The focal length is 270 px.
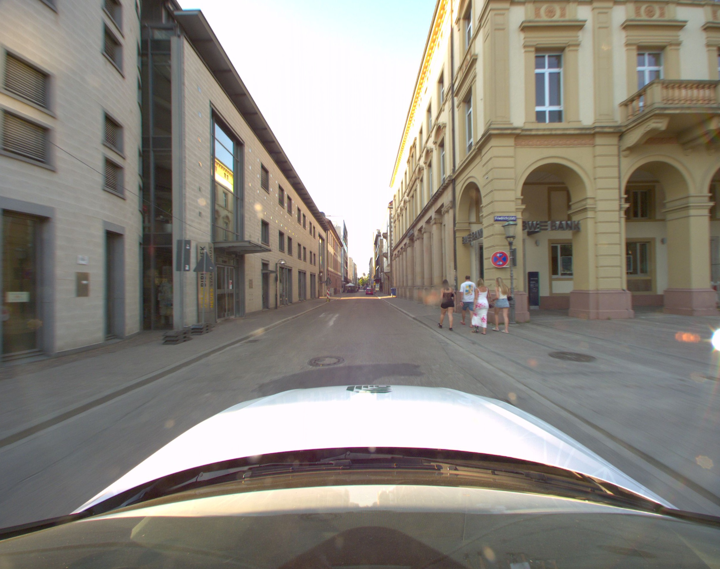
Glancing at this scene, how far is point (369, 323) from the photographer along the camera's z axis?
11.0 metres

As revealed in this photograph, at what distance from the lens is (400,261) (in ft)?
124

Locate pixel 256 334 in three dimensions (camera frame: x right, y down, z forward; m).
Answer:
(-3.88, 1.82, 9.62)

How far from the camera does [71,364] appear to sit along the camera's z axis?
5385 millimetres

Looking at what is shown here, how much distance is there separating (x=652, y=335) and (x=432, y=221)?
13.0 meters

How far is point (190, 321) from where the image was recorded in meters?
10.1

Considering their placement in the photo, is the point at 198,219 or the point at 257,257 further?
the point at 257,257

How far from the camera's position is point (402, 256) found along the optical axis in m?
34.8

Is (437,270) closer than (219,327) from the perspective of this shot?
No

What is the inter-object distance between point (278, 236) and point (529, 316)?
685 inches

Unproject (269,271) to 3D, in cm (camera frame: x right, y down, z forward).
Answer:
(-613, -75, 1732)

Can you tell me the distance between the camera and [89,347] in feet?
22.1

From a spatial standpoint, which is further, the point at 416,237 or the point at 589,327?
the point at 416,237

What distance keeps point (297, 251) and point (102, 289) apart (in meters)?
19.8

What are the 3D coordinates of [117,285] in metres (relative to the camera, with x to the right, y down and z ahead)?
(-7.34, 0.08, 7.97)

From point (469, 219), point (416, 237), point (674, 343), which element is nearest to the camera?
point (674, 343)

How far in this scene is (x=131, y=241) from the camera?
27.4ft

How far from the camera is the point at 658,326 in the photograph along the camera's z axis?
7701mm

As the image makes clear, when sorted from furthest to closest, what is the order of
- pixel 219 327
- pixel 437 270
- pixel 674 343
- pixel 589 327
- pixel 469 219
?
pixel 437 270, pixel 469 219, pixel 219 327, pixel 589 327, pixel 674 343

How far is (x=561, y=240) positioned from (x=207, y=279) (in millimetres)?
17188

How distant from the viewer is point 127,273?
26.5 feet

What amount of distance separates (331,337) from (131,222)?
7.22 meters

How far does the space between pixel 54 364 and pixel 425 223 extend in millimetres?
19749
